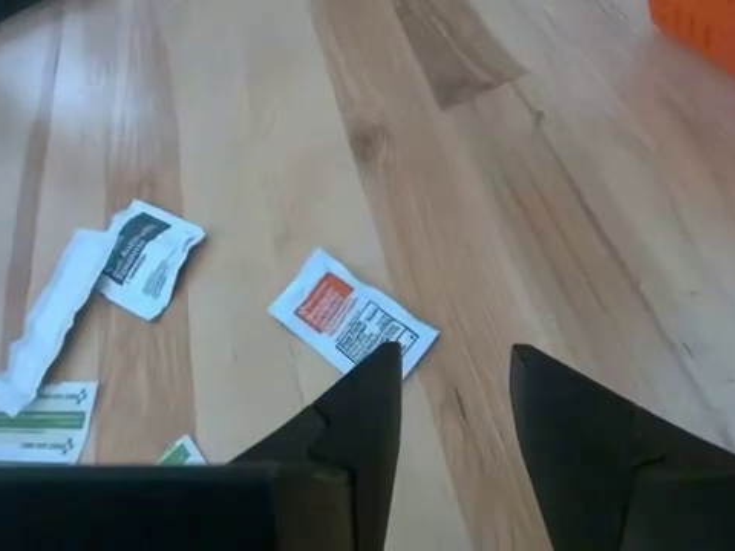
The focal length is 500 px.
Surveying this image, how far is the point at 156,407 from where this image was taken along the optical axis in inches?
7.94

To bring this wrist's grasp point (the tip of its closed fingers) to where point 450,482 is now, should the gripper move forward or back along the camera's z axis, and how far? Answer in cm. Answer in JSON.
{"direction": "forward", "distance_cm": 4.0}

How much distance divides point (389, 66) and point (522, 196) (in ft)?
0.341

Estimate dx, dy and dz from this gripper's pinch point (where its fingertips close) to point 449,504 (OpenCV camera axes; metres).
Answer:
(0.004, 0.049, 0.038)

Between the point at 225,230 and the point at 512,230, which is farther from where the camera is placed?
the point at 225,230

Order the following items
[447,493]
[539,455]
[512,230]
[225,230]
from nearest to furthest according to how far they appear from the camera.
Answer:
[539,455] < [447,493] < [512,230] < [225,230]

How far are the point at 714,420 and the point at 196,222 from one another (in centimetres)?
21.9

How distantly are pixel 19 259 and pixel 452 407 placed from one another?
0.810 feet

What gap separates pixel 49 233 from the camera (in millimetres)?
279

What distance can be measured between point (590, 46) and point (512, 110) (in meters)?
0.044

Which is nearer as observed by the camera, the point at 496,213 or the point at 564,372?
the point at 564,372

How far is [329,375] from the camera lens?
0.589 ft

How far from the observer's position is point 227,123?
10.49 inches

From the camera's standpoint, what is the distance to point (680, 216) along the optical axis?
0.511ft

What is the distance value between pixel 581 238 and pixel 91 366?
208 mm

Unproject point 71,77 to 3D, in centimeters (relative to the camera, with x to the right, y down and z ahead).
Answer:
(-19.7, -13.2, 34.9)

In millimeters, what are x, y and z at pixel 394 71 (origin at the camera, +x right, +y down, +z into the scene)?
(13, -98, 238)

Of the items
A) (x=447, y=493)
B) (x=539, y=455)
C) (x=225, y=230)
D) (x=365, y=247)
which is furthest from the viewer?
(x=225, y=230)

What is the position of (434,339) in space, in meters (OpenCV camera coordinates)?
(0.023, 0.022, 0.170)

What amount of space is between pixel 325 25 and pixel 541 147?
0.152 meters

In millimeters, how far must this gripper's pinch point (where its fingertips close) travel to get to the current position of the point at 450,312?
65

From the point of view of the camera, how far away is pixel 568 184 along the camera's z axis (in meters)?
0.177

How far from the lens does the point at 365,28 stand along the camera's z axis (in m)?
0.260

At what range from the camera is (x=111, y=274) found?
0.244 m

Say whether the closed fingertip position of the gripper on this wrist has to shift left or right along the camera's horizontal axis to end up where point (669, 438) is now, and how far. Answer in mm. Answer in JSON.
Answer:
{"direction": "right", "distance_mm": 19}

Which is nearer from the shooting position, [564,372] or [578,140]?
[564,372]

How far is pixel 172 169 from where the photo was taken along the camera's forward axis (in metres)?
0.266
